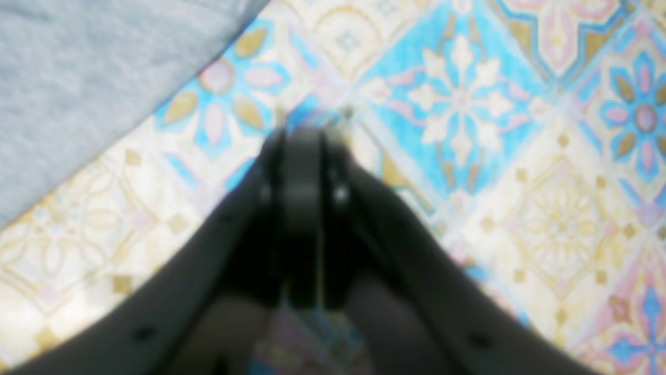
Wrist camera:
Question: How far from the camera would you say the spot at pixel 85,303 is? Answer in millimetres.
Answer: around 167 millimetres

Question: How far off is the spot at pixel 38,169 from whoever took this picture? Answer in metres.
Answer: around 0.164 metres

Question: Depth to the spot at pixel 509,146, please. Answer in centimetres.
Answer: around 23.5 centimetres

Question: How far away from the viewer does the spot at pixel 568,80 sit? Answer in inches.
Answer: around 9.8 inches

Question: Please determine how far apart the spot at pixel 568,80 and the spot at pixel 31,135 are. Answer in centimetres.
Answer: around 27.0 centimetres

